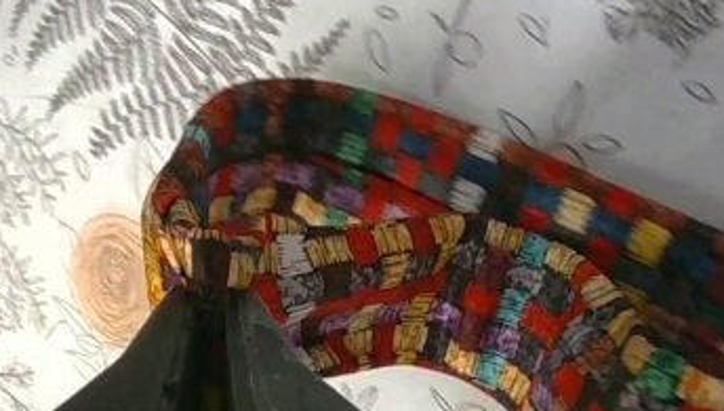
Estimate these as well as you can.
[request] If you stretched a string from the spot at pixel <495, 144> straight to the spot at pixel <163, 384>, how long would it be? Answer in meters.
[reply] 0.106
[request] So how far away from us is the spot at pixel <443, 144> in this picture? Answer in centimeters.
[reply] 19.0
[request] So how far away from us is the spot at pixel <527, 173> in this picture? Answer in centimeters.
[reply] 18.3
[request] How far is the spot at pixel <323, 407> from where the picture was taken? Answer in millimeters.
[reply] 92
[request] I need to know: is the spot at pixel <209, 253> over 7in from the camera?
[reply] nope
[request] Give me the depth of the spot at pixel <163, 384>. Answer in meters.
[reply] 0.097
